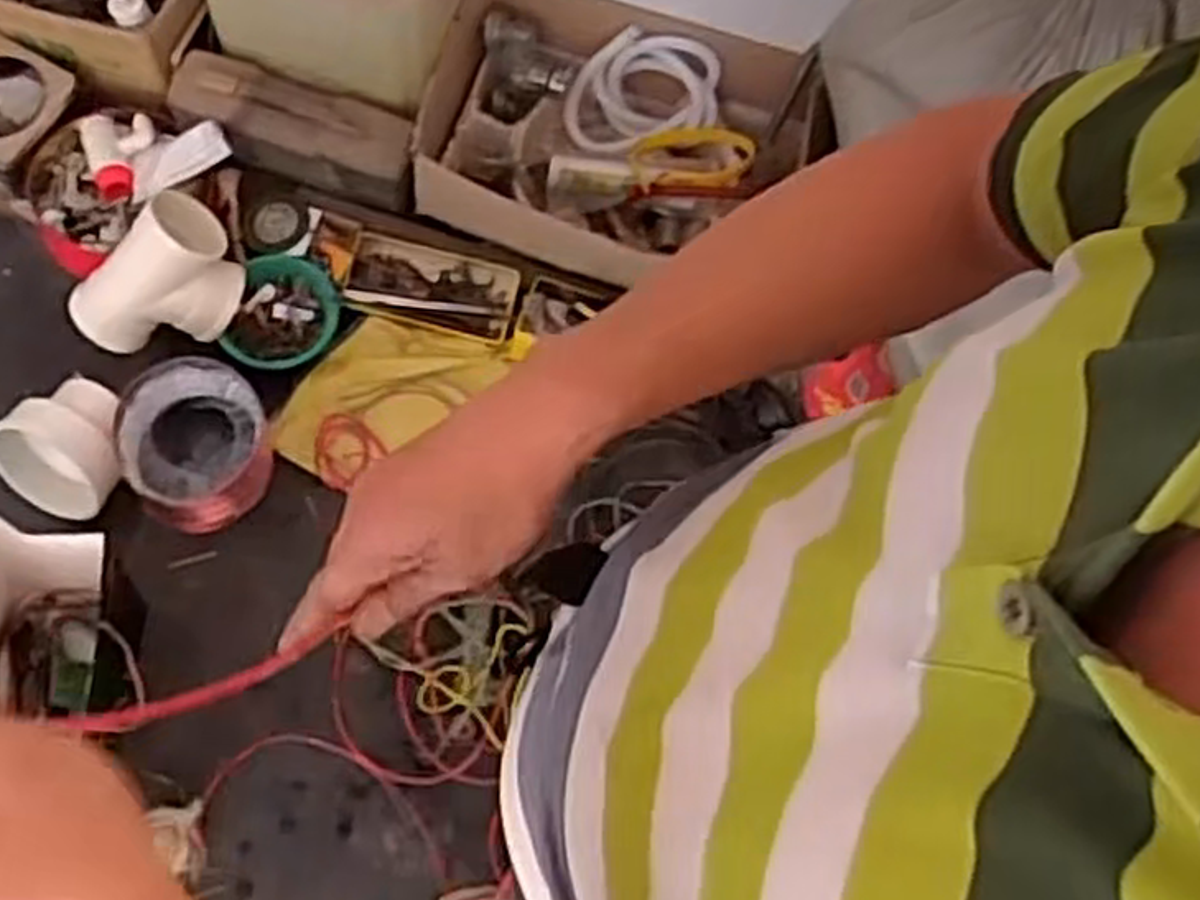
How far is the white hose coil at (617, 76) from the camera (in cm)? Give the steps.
Edges: (563, 96), (718, 95)
Real span ~ 22.3 cm
Span in pixels = sqrt((718 - 563)**2 + (96 - 95)**2) = 155 px
Focal length ~ 1190 px
Distance from the camera = focal length * real span / span in pixels = 1190 * 22.3 / 155 = 171.2 cm
